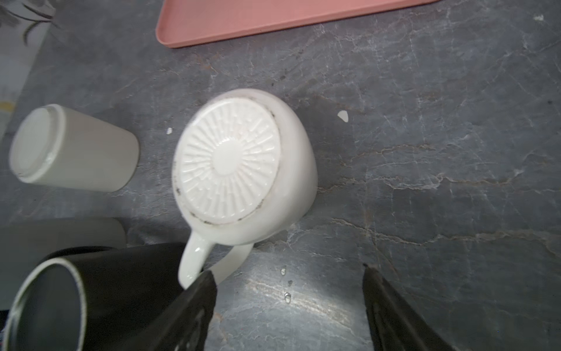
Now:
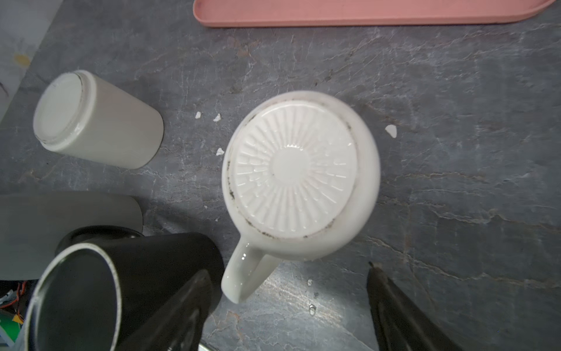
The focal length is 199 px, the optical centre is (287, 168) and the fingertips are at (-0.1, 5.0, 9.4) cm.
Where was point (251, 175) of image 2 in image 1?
[194, 171]
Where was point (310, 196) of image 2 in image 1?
[244, 182]
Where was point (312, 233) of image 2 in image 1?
[245, 215]
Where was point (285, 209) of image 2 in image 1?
[224, 197]
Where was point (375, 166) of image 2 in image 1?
[301, 146]
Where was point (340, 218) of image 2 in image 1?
[268, 198]
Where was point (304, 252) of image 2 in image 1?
[243, 234]
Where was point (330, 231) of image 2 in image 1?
[260, 211]
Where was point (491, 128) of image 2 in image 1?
[431, 98]
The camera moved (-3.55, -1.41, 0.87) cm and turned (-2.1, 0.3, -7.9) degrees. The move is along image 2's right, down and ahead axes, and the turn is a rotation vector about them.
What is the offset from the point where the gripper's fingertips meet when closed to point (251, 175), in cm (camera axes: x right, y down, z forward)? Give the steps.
Same point in image 1: (194, 171)
Lens distortion: small
Corrected for the turn = (194, 171) rotated by (2.1, -0.3, 7.9) degrees = (194, 151)
Parallax in x = 194 − 251 = -57 px
Pixels from centre = 194 − 287 = -93 px
Depth = (focal length × move right − pixels from centre × move ahead) ÷ parallax = (199 × (-3.55) − (-93) × 0.87) ÷ (-57) = (-706.45 − (-80.91)) ÷ (-57) = -625.54 ÷ (-57) = 11.0 cm
Right of the camera = (x − centre x) × depth ÷ focal length = (251 − 287) × 11.0 ÷ 199 = -2.0 cm
Down from the camera = (y − centre y) × depth ÷ focal length = (175 − 168) × 11.0 ÷ 199 = 0.4 cm
From the fingertips = (right, down, depth) − fingertips = (-2.0, 0.4, 11.0) − (-0.1, 5.0, 9.4) = (-1.9, -4.6, 1.6) cm
Between the fingers? no
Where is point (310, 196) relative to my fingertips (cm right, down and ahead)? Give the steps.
Same point in image 1: (244, 182)
Lens distortion: small
Corrected for the turn = (244, 182) rotated by (2.1, -0.3, 7.9) degrees = (242, 169)
Parallax in x = 242 − 310 = -68 px
Pixels from centre = 242 − 287 = -45 px
Depth = (focal length × move right − pixels from centre × move ahead) ÷ parallax = (199 × (-3.55) − (-45) × 0.87) ÷ (-68) = (-706.45 − (-39.15)) ÷ (-68) = -667.3 ÷ (-68) = 9.8 cm
Right of the camera = (x − centre x) × depth ÷ focal length = (310 − 287) × 9.8 ÷ 199 = 1.1 cm
Down from the camera = (y − centre y) × depth ÷ focal length = (196 − 168) × 9.8 ÷ 199 = 1.4 cm
From the fingertips = (right, down, depth) − fingertips = (1.1, 1.4, 9.8) − (-0.1, 5.0, 9.4) = (1.2, -3.6, 0.4) cm
Between the fingers? no
